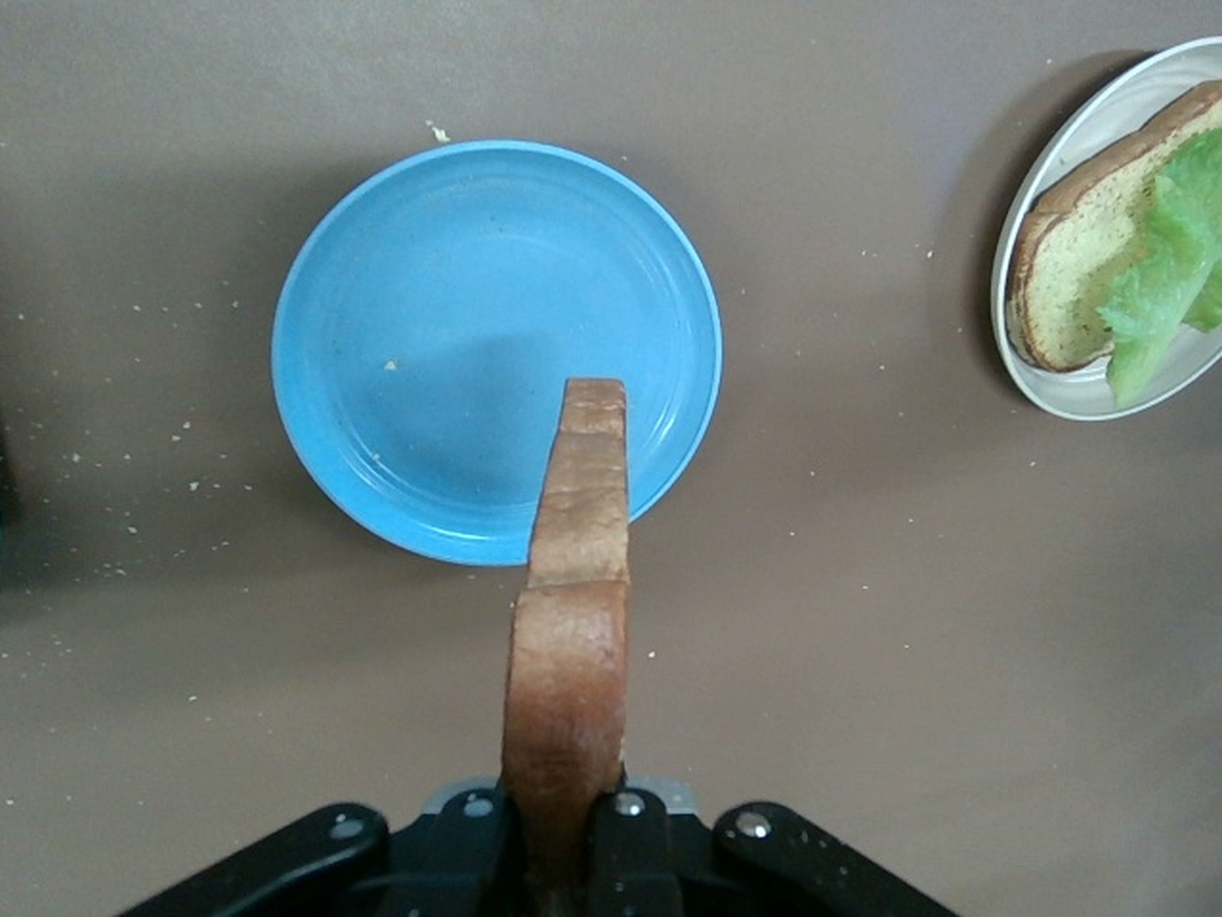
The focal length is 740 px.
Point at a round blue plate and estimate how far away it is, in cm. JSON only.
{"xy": [489, 272], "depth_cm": 32.7}
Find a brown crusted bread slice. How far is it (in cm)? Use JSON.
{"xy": [562, 746], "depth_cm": 11.8}
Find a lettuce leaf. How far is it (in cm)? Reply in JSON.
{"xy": [1169, 291], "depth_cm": 37.3}
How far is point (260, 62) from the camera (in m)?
0.276
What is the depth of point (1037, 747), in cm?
61.7
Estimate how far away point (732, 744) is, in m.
0.516
